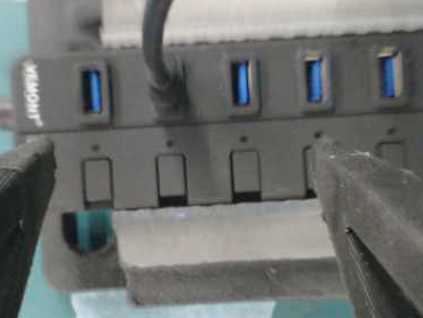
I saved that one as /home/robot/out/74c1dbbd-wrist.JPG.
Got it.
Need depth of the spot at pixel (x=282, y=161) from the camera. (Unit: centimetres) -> about 20.6 cm
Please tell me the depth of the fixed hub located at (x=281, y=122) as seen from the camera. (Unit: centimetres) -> about 20.7 cm
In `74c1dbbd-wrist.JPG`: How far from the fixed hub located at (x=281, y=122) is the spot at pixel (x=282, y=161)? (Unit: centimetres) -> about 1.1 cm
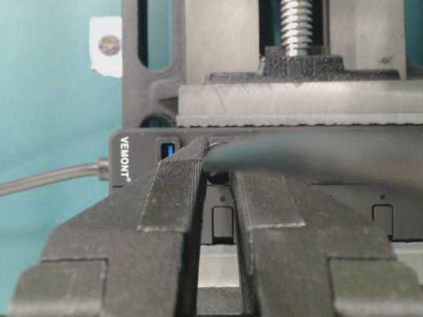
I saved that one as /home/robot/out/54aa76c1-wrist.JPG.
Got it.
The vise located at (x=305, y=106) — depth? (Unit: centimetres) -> about 19.4 cm
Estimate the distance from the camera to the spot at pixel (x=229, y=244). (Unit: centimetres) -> about 19.4 cm
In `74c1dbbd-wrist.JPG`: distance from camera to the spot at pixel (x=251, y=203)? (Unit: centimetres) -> about 20.7 cm
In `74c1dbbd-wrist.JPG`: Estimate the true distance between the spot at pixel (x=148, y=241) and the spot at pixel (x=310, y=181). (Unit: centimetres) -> about 4.8 cm
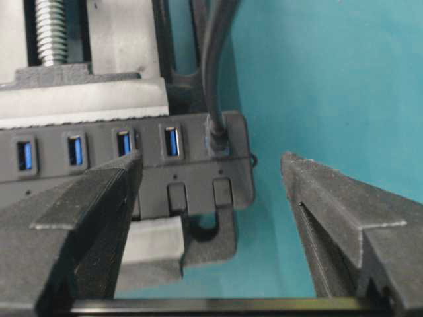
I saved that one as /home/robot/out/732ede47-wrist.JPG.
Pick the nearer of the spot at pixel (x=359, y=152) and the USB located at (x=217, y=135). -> the USB located at (x=217, y=135)
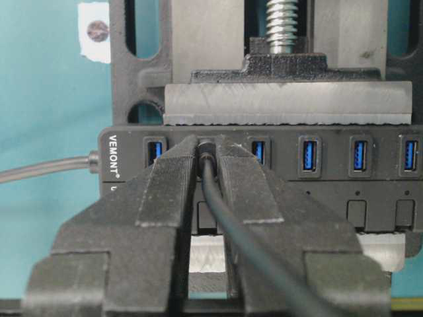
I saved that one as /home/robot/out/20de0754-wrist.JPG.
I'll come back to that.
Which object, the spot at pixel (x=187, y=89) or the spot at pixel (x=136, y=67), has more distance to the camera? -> the spot at pixel (x=136, y=67)
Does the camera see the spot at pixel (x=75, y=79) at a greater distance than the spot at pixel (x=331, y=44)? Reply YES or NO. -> YES
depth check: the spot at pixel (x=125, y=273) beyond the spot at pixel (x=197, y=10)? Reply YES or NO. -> NO
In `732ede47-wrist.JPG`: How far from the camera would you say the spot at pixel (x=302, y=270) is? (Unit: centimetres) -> about 24.4 cm
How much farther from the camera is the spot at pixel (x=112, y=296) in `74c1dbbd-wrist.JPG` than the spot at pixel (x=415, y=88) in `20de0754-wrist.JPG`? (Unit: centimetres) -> 4.7 cm
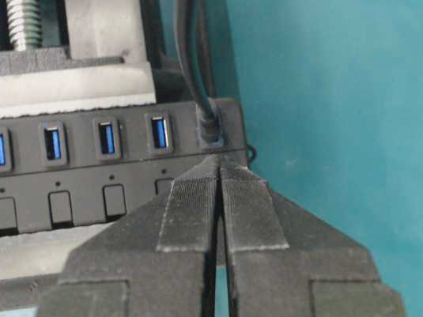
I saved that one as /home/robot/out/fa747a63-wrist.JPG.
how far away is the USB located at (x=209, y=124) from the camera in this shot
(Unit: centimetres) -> about 18.2 cm
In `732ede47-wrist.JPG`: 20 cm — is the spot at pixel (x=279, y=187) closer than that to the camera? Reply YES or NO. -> NO
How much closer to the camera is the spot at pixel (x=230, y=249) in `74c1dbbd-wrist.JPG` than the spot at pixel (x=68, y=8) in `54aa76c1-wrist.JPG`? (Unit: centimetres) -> 4.4 cm
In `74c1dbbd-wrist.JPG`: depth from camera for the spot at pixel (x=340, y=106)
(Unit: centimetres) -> about 20.7 cm
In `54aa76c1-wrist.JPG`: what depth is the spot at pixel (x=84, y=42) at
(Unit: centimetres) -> about 24.9 cm
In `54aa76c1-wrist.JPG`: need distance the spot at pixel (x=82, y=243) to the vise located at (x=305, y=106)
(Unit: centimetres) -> about 12.5 cm
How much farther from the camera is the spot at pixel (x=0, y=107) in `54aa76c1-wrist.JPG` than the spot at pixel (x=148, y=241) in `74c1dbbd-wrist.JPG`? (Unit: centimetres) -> 4.5 cm
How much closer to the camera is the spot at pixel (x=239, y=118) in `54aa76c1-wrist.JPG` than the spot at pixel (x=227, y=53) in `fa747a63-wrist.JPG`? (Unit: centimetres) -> 7.6 cm
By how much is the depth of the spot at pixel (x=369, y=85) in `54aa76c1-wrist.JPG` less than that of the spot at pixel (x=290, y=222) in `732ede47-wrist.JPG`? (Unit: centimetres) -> 5.3 cm
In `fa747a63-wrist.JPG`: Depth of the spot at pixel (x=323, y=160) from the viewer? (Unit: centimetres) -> about 26.8 cm
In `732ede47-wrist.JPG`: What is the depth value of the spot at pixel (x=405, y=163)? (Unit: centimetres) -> about 25.9 cm
